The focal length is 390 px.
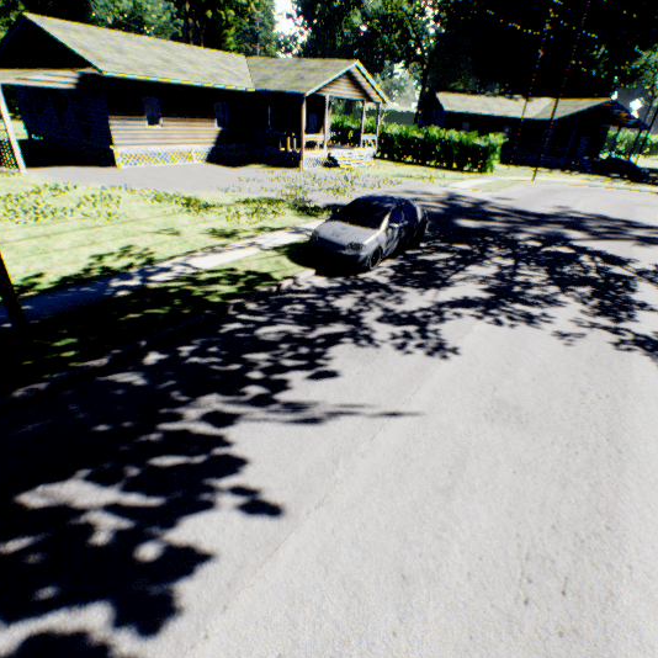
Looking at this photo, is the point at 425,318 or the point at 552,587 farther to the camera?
the point at 425,318

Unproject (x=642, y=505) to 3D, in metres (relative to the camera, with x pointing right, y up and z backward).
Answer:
(3.93, -2.22, -4.70)

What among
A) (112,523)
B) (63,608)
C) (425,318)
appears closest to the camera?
(63,608)

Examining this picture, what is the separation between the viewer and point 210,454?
5.08 meters

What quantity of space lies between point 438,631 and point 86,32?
31.0 metres

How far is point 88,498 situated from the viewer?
14.5ft

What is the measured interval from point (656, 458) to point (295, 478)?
516 cm

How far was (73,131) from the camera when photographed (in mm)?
24138

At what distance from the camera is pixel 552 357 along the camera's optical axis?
7.70 meters

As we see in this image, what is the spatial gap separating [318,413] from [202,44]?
66874 millimetres

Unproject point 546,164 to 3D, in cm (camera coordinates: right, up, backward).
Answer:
(2596, 1951, -4682)

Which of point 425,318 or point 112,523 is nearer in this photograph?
point 112,523

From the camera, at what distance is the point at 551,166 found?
4452 centimetres

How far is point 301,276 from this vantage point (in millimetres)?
10367

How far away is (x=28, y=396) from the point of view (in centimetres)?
582

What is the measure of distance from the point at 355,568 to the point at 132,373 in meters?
4.65

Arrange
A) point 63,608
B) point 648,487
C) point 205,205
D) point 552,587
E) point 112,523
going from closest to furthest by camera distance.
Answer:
point 63,608
point 552,587
point 112,523
point 648,487
point 205,205

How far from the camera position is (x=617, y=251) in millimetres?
14993

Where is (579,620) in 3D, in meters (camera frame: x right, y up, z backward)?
(2.37, -2.76, -3.52)

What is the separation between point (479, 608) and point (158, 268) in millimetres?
9742

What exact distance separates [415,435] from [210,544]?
2996 mm

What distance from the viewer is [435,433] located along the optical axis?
5.63 metres

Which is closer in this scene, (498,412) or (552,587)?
(552,587)
